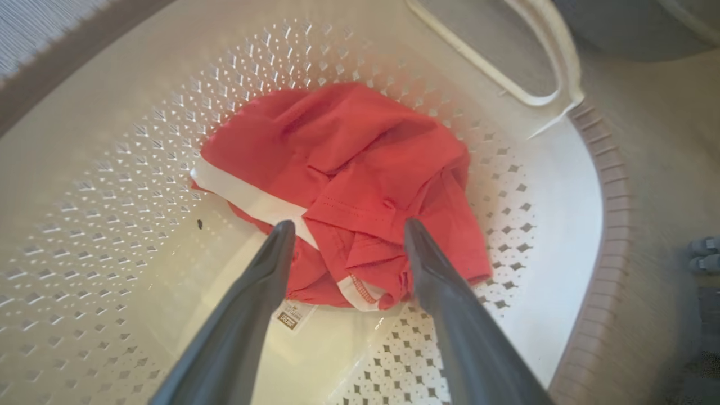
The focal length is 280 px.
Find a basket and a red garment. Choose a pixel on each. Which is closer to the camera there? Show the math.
Basket: pixel (613, 185), depth ≈ 12.6 cm
Red garment: pixel (349, 146), depth ≈ 19.8 cm
Compare the depths: 12.6 < 19.8
Closer: basket
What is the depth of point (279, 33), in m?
0.164
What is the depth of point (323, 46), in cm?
18.1
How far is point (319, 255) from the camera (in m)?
0.205
